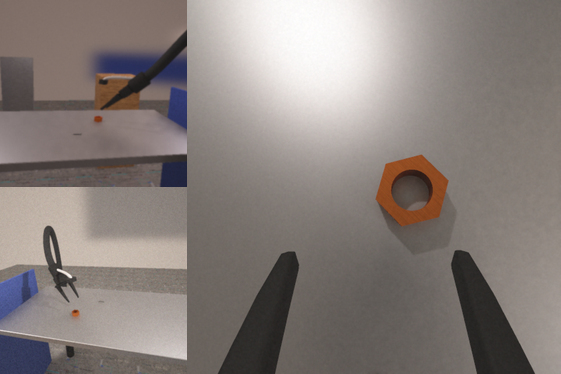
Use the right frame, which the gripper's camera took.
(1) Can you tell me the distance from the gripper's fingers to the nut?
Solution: 0.075 meters
